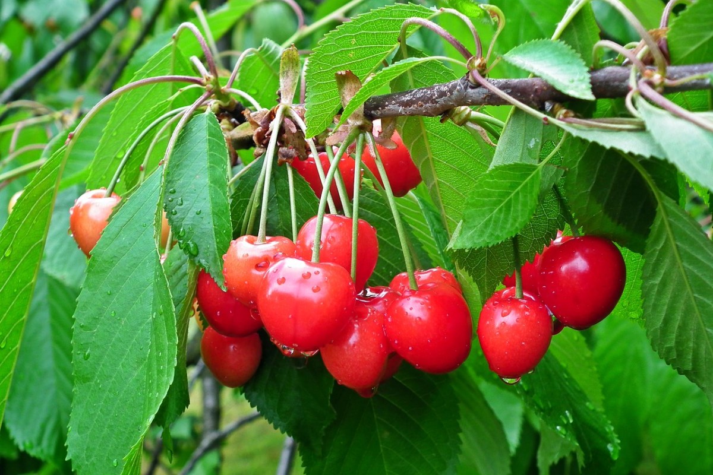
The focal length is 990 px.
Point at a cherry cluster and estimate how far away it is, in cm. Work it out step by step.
Location: (548, 297)
Edges: (485, 357), (615, 246)
Apparent span = √((615 − 485)² + (357 − 246)²) = 171 px
Physical span ≈ 4.0 cm
Distance from the camera = focal length × physical span ÷ apparent span = 990 × 4.0 ÷ 171 = 23.2 cm
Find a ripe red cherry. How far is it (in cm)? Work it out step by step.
Location: (362, 346)
Edges: (348, 386), (382, 288)
Apparent span = √((382 − 348)² + (386 − 288)²) = 104 px
Physical span ≈ 2.5 cm
Distance from the camera = focal length × physical span ÷ apparent span = 990 × 2.5 ÷ 104 = 23.8 cm
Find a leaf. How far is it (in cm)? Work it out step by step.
Location: (200, 193)
Edges: (196, 116), (218, 284)
Apparent span = √((218 − 196)² + (284 − 116)²) = 169 px
Physical span ≈ 4.3 cm
Distance from the camera = focal length × physical span ÷ apparent span = 990 × 4.3 ÷ 169 = 25.2 cm
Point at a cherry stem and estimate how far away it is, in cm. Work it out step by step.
Location: (393, 212)
Edges: (371, 134), (416, 289)
Apparent span = √((416 − 371)² + (289 − 134)²) = 161 px
Physical span ≈ 4.1 cm
Distance from the camera = focal length × physical span ÷ apparent span = 990 × 4.1 ÷ 161 = 25.2 cm
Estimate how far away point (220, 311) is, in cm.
25.9
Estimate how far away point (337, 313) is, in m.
0.23
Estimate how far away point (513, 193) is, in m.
0.22
